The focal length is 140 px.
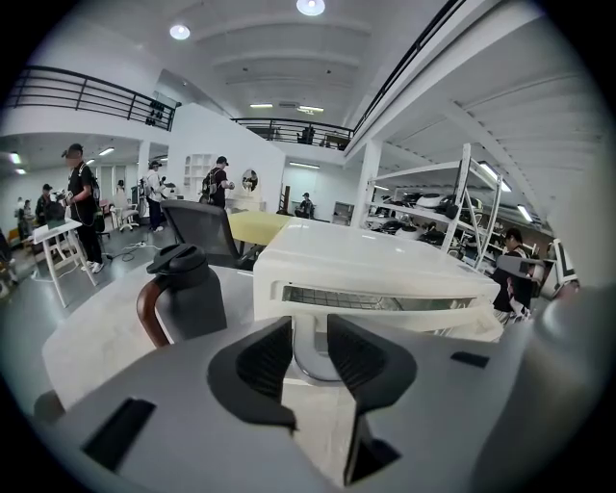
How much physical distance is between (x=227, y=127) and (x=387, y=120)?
3513 mm

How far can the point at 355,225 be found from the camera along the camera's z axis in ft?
9.29

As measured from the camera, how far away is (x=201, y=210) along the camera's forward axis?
0.57 m

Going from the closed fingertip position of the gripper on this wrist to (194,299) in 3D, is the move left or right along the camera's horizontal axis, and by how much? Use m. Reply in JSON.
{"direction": "left", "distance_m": 0.198}

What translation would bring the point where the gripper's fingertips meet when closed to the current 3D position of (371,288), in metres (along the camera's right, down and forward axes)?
(0.053, -0.013, 0.020)

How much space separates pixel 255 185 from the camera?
3.31 m

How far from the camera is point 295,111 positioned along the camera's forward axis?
410.8cm

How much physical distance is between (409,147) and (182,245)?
3.91 metres

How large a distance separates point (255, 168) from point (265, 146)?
58.9cm

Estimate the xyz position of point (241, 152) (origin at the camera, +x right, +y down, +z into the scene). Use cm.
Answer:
(-161.3, -226.8, 299.8)

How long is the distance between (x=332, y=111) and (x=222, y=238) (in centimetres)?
594.2

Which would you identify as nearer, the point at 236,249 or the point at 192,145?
the point at 236,249

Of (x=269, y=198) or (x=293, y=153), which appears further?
(x=293, y=153)

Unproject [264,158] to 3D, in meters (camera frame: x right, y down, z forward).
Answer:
(-1.045, -2.111, 3.120)

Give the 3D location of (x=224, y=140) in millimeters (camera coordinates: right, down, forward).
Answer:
(-2040, -2610, 2829)

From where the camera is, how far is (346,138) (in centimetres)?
423.8

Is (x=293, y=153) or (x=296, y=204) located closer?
(x=293, y=153)

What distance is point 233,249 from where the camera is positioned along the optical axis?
749 millimetres

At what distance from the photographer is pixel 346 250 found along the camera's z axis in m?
0.17

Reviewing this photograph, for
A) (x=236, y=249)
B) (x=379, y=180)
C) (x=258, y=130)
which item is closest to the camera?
(x=236, y=249)

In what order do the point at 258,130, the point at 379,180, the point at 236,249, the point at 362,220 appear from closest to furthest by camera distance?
the point at 236,249 < the point at 379,180 < the point at 362,220 < the point at 258,130

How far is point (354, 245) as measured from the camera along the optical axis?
0.20m

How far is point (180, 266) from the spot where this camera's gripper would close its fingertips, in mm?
217

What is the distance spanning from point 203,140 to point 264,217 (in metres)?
3.35

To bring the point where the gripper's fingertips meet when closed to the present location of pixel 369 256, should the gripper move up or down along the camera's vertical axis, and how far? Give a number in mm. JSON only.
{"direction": "up", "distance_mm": 41}

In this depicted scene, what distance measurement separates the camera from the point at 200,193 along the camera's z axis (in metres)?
3.21

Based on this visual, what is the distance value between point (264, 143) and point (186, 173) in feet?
7.43
